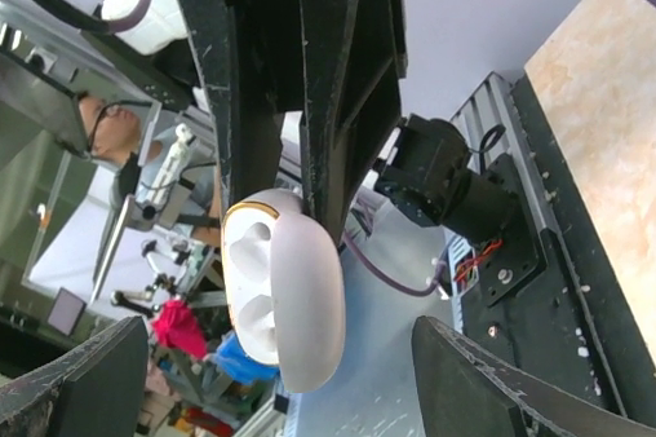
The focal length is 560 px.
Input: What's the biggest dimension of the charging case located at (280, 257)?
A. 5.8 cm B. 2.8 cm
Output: A
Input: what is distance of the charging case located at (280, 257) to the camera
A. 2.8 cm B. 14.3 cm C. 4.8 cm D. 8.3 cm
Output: B
